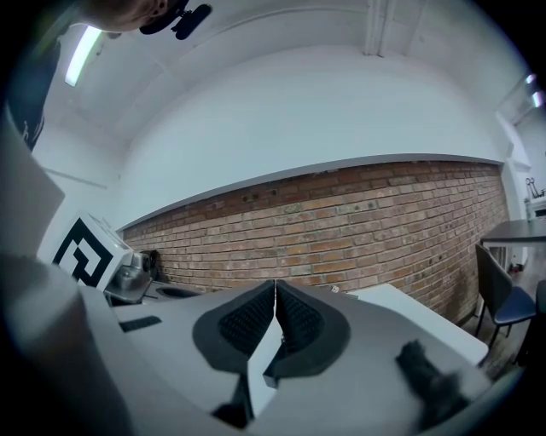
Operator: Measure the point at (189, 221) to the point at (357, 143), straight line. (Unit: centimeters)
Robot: They're about 123.9 cm apart.
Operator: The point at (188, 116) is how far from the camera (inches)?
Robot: About 38.3 in from the camera.
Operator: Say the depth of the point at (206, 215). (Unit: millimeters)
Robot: 884 mm, roughly.
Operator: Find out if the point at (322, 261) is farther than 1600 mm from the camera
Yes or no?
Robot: No
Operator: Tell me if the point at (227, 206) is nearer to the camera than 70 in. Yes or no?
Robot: Yes
